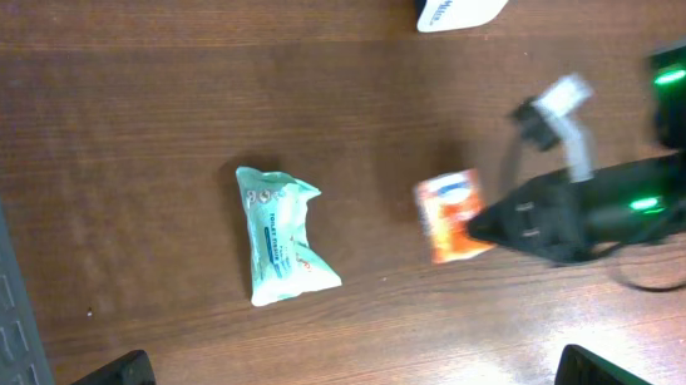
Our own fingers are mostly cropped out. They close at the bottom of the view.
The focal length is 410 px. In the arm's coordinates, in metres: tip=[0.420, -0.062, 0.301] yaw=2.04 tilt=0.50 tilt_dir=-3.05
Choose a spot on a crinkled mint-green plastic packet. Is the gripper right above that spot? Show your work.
Crinkled mint-green plastic packet: pixel (291, 271)
Going straight down, the gripper lands at: (296, 266)
Gap right in the picture ≈ -0.004 m
Gap up in the picture ≈ -0.004 m
Picture right, in the arm's axes = (cos(yaw), sin(yaw)) = (cos(2.04), sin(2.04)) = (-0.452, 0.892)
Picture up, in the arm's axes = (-sin(yaw), cos(yaw)) = (-0.892, -0.452)
Move = gap right × picture right + gap up × picture up = -0.004 × (-0.452, 0.892) + (-0.004) × (-0.892, -0.452) = (0.005, -0.002) m
Goal = tip + move = (0.420, -0.062) + (0.005, -0.002) = (0.425, -0.064) m
Distance to move = √(0.005² + (-0.002)²) = 0.005 m
Lined up (within 0.02 m)? 0.005 < 0.02, so yes
